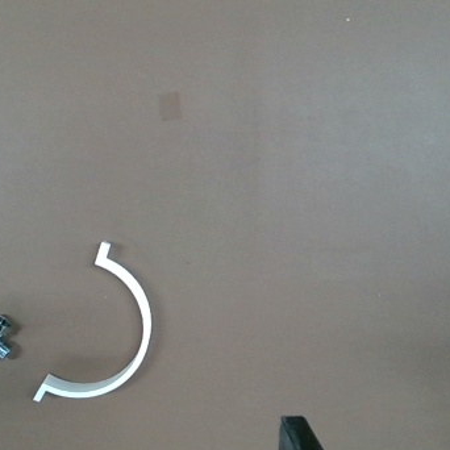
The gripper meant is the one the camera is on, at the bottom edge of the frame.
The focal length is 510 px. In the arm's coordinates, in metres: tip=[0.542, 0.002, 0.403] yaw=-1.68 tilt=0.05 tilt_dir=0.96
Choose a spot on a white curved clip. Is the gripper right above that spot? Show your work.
White curved clip: at (58, 386)
Spot straight below the gripper: (169, 268)
Error right in the image: about -0.128 m
Error up in the image: about -0.133 m
Image right, in the arm's axes = (cos(yaw), sin(yaw)) = (cos(-1.68), sin(-1.68)) = (-0.109, -0.994)
Image up, in the arm's axes = (-sin(yaw), cos(yaw)) = (0.994, -0.109)
Move = error right * image right + error up * image up = -0.128 * (-0.109, -0.994) + (-0.133) * (0.994, -0.109) = (-0.118, 0.142) m
Target = tip + move = (0.542, 0.002) + (-0.118, 0.142) = (0.424, 0.144) m
Distance to move = sqrt((-0.118)^2 + 0.142^2) = 0.185 m
Lined up (within 0.02 m)? 0.185 >= 0.02, so no
